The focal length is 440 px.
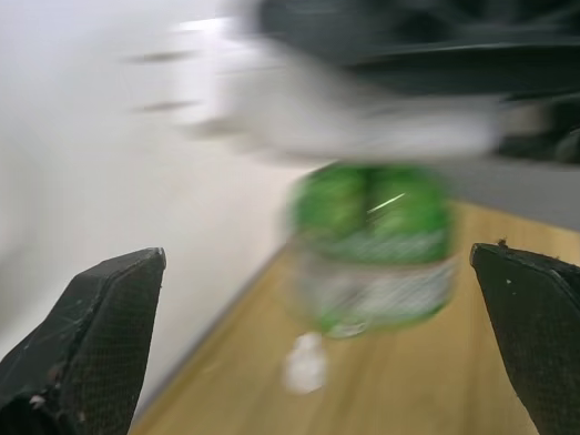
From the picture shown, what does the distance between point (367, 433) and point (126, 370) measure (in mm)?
286

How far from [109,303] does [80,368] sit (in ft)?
0.04

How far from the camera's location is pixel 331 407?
0.33 meters

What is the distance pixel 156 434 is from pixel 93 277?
0.28m

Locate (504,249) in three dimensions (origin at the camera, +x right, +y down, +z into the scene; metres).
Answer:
(0.047, 0.007, 0.095)

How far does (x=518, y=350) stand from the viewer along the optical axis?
0.08 meters

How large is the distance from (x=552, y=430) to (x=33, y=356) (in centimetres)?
8.3

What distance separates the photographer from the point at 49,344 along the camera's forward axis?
2.41 inches

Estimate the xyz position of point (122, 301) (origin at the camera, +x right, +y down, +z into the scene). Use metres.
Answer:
(-0.029, 0.015, 0.075)

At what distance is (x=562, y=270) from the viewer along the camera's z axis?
7.9cm

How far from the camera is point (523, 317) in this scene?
80mm

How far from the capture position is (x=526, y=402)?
3.20 inches

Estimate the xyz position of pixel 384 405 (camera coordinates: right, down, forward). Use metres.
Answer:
(0.073, 0.145, 0.333)

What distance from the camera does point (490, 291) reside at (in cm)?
9.3

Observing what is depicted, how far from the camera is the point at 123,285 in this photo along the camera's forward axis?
7.5cm

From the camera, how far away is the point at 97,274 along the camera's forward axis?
76 millimetres
